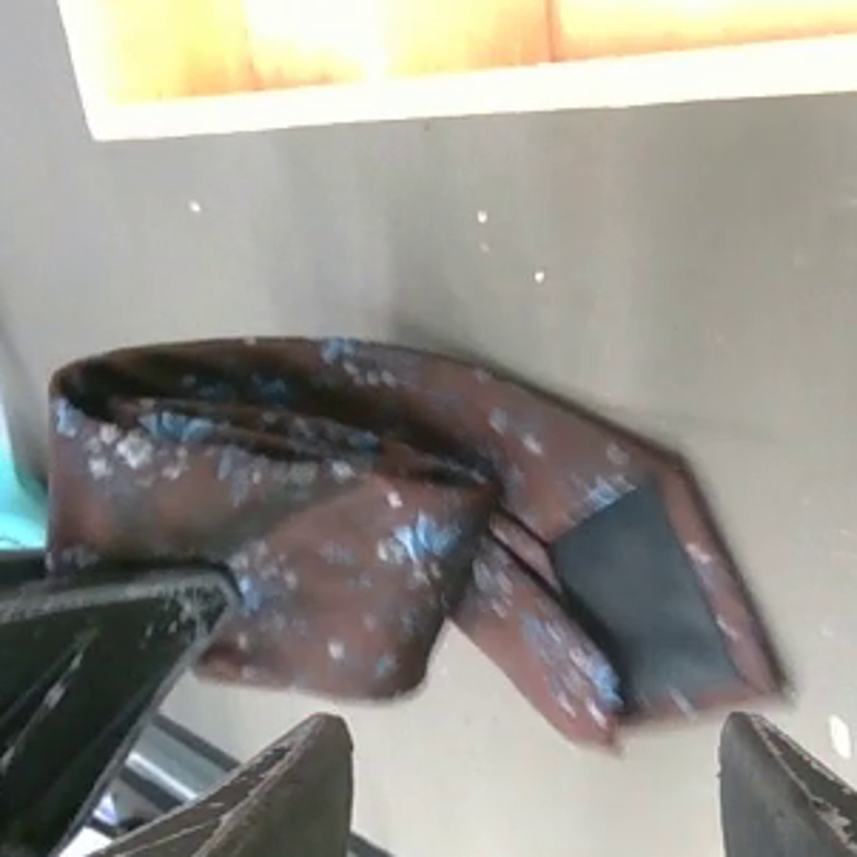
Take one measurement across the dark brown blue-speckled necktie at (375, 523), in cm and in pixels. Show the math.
True size ≈ 15.6 cm
Endpoints: (52, 468), (742, 587)
Apparent size = sqrt((742 - 52)^2 + (587 - 468)^2) = 700 px
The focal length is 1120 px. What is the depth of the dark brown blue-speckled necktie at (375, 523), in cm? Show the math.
Distance from the camera = focal length * true size / apparent size = 1120 * 15.6 / 700 = 25.0 cm
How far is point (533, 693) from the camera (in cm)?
30.1
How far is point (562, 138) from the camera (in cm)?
23.6
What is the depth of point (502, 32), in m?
0.214
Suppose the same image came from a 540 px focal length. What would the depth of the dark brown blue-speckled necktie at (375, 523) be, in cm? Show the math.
Distance from the camera = focal length * true size / apparent size = 540 * 15.6 / 700 = 12.0 cm
